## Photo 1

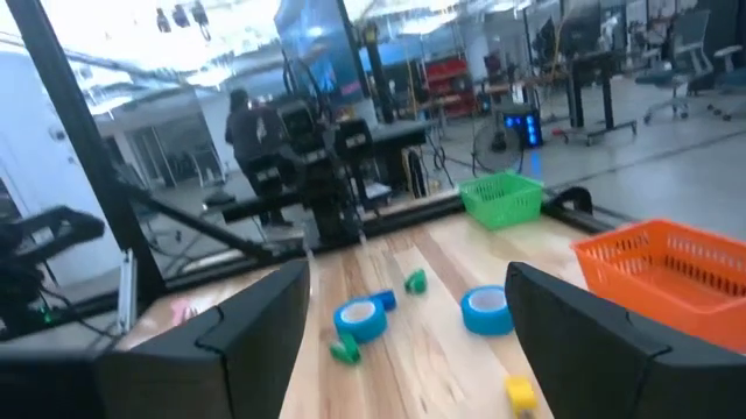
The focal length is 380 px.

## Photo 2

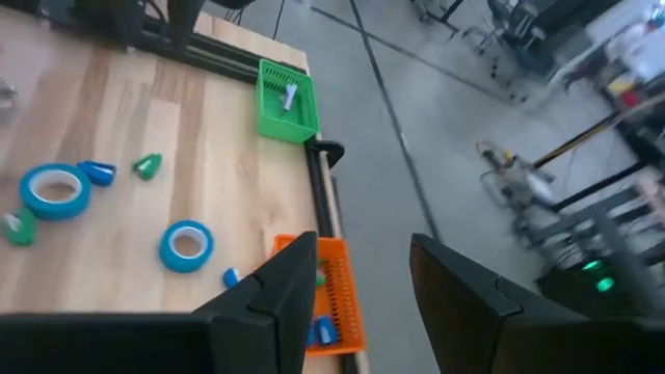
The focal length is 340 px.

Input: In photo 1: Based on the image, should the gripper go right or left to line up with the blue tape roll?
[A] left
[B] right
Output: B
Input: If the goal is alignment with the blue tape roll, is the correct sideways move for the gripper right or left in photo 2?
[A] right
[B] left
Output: B
